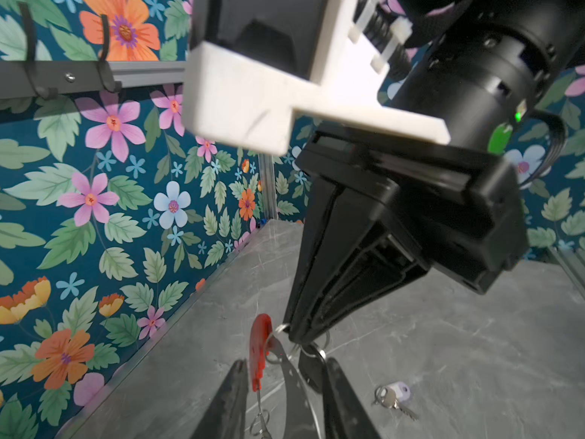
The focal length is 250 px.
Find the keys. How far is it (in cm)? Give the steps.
Location: (393, 395)
Opposite edges: (394, 408), (404, 383)
Size in pixels = √((404 − 394)² + (408 − 383)²) = 27 px
Physical size ≈ 3.7 cm
Depth = focal length × physical size ÷ size in pixels = 250 × 3.7 ÷ 27 = 34.3 cm
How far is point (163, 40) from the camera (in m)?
0.430
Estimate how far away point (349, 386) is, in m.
0.077
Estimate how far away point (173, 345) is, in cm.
44.4
